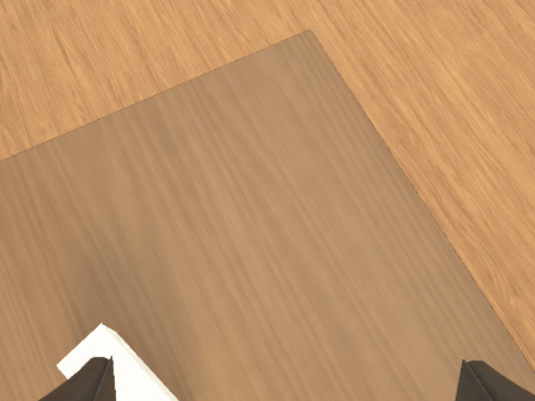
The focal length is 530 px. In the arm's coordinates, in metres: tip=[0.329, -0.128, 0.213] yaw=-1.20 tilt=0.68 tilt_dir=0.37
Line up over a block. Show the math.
Block: pixel (136, 397)
Spot straight below the gripper: (258, 392)
Error right in the picture: about -0.079 m
Error up in the picture: about -0.005 m
Picture right, in the arm's axes = (cos(yaw), sin(yaw)) = (cos(-1.20), sin(-1.20)) = (0.362, -0.932)
Picture up, in the arm's axes = (-sin(yaw), cos(yaw)) = (0.932, 0.362)
Move = error right * picture right + error up * picture up = -0.079 * (0.362, -0.932) + (-0.005) * (0.932, 0.362) = (-0.033, 0.072) m
Goal = tip + move = (0.329, -0.128) + (-0.033, 0.072) = (0.296, -0.056) m
Length of the move = sqrt((-0.033)^2 + 0.072^2) = 0.079 m
Lined up before moving (within 0.02 m)? 0.079 >= 0.02, so no
